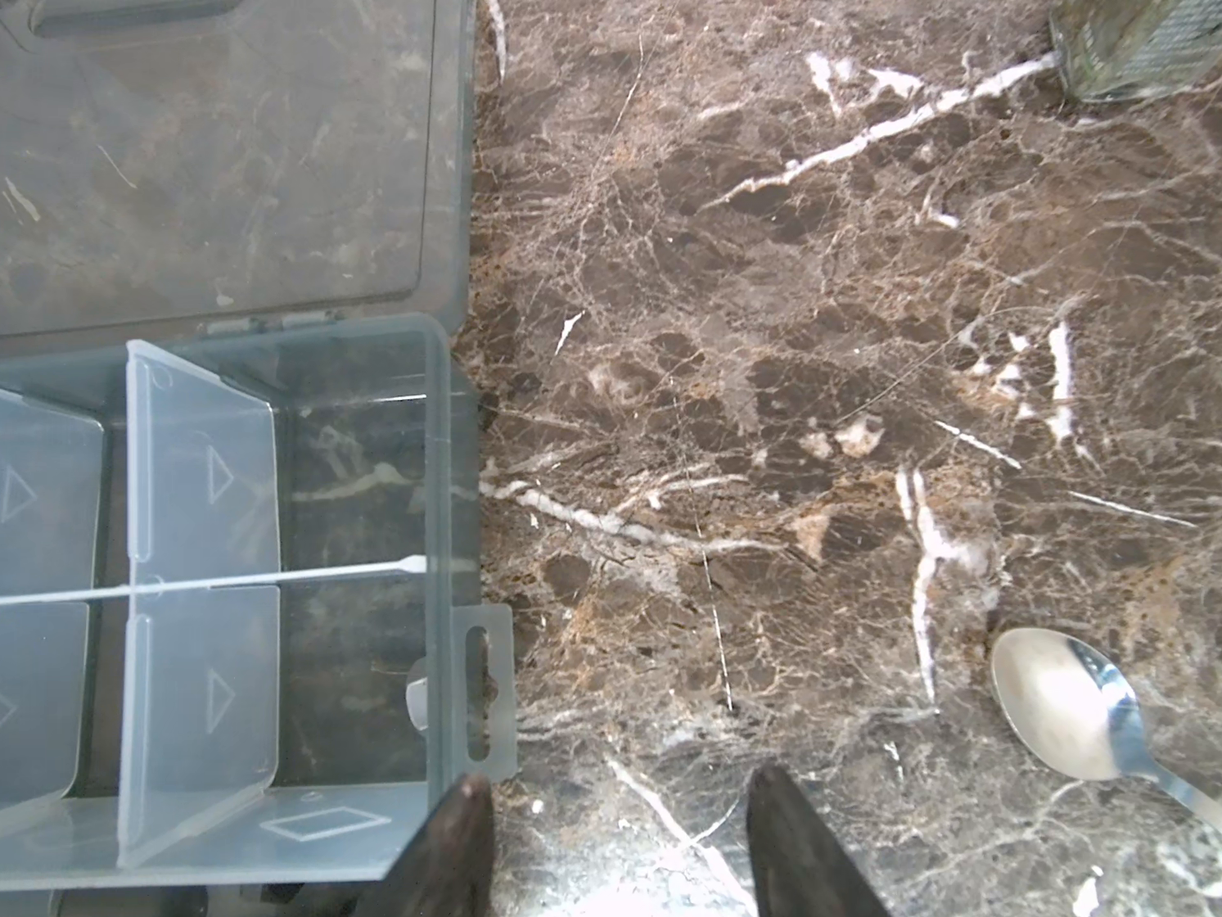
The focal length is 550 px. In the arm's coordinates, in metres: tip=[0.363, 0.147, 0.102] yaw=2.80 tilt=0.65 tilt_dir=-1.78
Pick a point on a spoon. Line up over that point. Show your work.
Spoon: at (1062, 705)
Going straight down, the gripper lands at: (644, 699)
Gap right in the picture ≈ 0.125 m
Gap up in the picture ≈ 0.002 m
Picture right, in the arm's axes = (cos(yaw), sin(yaw)) = (cos(2.80), sin(2.80)) = (-0.942, 0.335)
Picture up, in the arm's axes = (-sin(yaw), cos(yaw)) = (-0.335, -0.942)
Move = gap right × picture right + gap up × picture up = 0.125 × (-0.942, 0.335) + 0.002 × (-0.335, -0.942) = (-0.118, 0.040) m
Target = tip + move = (0.363, 0.147) + (-0.118, 0.040) = (0.245, 0.187) m
Distance to move = √((-0.118)² + 0.040²) = 0.125 m
Lined up to begin with (within 0.02 m)? 0.125 ≥ 0.02, so no
